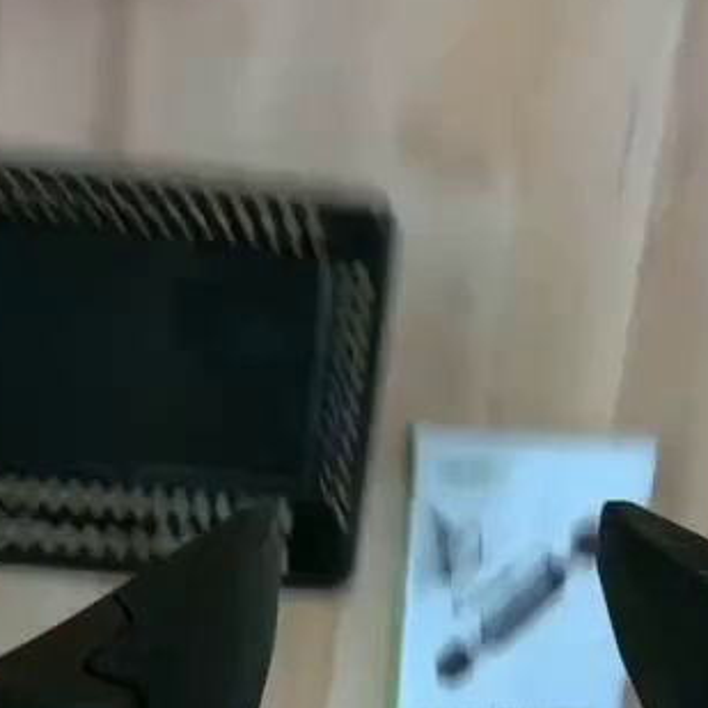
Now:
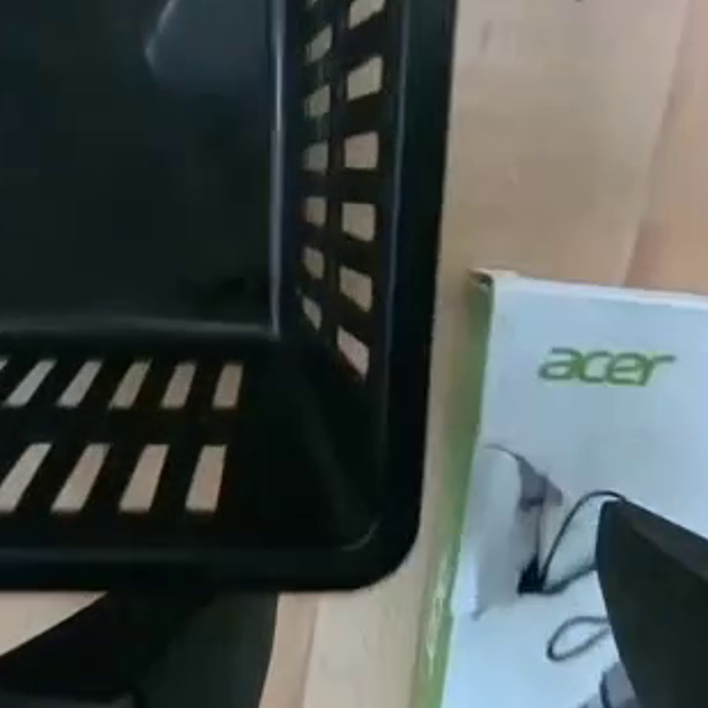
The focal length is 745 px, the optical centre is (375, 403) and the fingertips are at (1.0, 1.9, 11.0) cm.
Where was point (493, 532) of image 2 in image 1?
[424, 550]
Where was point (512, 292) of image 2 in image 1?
[427, 434]
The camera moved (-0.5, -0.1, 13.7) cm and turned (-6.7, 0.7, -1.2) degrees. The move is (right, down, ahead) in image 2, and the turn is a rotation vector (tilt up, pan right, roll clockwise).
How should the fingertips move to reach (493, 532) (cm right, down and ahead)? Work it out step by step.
Match in image 1: (424, 550)
Lens distortion: small
With the camera's turn undone = (424, 550) rotated by (6.7, -0.7, 1.2) degrees = (412, 462)
Parallax in x = 412 - 493 = -81 px
Pixels from centre = 412 - 375 = 37 px
Depth = (focal length * move right - pixels from centre * move ahead) / parallax = (745 * (-0.5) - 37 * 13.7) / (-81) = (-372.5 - 506.9) / (-81) = -879.4 / (-81) = 10.9 cm
Right of the camera = (x - centre x) * depth / focal length = (493 - 375) * 10.9 / 745 = 1.7 cm
Down from the camera = (y - centre y) * depth / focal length = (532 - 403) * 10.9 / 745 = 1.9 cm
From the fingertips = (right, down, depth) - fingertips = (1.7, 1.9, 10.9) - (1.0, 1.9, 11.0) = (0.7, 0.0, -0.1) cm
Between the fingers? yes
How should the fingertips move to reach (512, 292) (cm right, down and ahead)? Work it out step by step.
Match in image 1: (427, 434)
Lens distortion: small
With the camera's turn undone = (427, 434) rotated by (6.7, -0.7, 1.2) degrees = (418, 348)
Parallax in x = 418 - 512 = -94 px
Pixels from centre = 418 - 375 = 43 px
Depth = (focal length * move right - pixels from centre * move ahead) / parallax = (745 * (-0.5) - 43 * 13.7) / (-94) = (-372.5 - 589.1) / (-94) = -961.6 / (-94) = 10.2 cm
Right of the camera = (x - centre x) * depth / focal length = (512 - 375) * 10.2 / 745 = 1.9 cm
Down from the camera = (y - centre y) * depth / focal length = (292 - 403) * 10.2 / 745 = -1.5 cm
From the fingertips = (right, down, depth) - fingertips = (1.9, -1.5, 10.2) - (1.0, 1.9, 11.0) = (0.9, -3.4, -0.8) cm
Between the fingers? no
